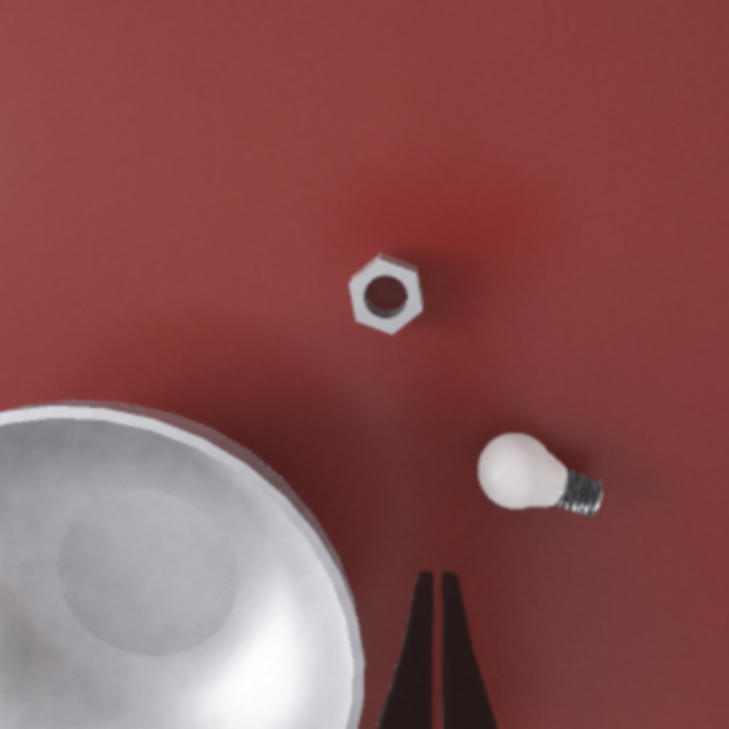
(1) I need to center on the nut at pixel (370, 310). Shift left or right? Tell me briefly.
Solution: Left.
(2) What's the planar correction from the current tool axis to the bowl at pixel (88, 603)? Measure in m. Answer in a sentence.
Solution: 0.111 m left and 0.094 m down should do it.
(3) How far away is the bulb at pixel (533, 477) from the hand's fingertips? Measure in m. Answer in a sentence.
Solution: The bulb at pixel (533, 477) is 0.128 m away.
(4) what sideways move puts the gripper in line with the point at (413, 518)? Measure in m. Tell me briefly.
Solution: 0.007 m left to line up with the point at (413, 518).
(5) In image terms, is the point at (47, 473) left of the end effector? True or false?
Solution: True
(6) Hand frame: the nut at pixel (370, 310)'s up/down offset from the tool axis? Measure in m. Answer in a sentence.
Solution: Jog 0.004 m up.
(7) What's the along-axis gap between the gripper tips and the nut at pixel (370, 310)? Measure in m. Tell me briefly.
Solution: 0.133 m from the fingertips.
